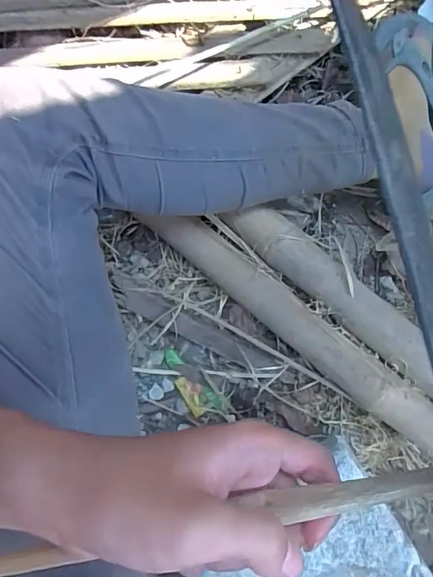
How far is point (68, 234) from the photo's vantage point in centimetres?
39.3

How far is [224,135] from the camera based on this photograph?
437mm

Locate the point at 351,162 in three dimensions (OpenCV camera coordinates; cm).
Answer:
(15.3, -14.3, 47.1)

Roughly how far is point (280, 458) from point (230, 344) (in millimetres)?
306

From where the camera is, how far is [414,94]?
1.637 feet

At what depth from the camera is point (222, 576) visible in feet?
1.335

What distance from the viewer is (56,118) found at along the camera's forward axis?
391 millimetres

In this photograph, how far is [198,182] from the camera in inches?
17.71

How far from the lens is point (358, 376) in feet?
1.531

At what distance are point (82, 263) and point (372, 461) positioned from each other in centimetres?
35.3

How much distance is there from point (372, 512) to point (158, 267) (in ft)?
1.144

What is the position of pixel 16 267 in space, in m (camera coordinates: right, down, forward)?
(-0.137, -0.020, 0.367)

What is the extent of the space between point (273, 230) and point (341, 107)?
15.7 cm

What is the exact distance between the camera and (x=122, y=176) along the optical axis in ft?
1.428

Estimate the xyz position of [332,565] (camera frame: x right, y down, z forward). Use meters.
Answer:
(0.103, 0.227, 0.391)

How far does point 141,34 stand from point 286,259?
350mm

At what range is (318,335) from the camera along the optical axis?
48.3cm
